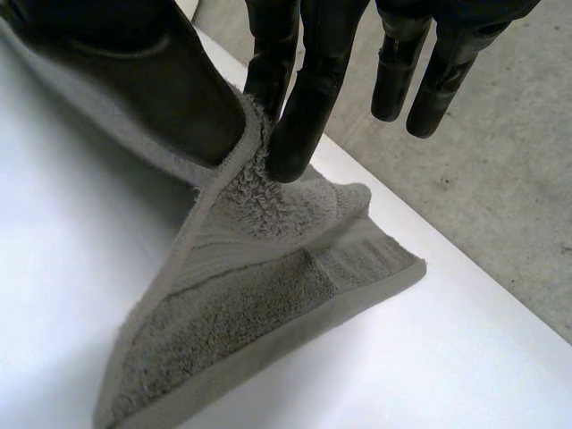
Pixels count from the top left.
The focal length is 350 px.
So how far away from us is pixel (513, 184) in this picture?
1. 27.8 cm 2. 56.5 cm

2.

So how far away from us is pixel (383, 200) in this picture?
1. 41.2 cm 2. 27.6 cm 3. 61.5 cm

3.

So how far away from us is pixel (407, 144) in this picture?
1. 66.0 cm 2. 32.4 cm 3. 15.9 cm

1.

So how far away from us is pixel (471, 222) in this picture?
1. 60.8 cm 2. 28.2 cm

1.

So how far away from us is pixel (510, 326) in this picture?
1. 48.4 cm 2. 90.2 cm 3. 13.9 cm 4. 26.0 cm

1.

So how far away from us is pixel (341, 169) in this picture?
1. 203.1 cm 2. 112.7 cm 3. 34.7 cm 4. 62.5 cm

4.

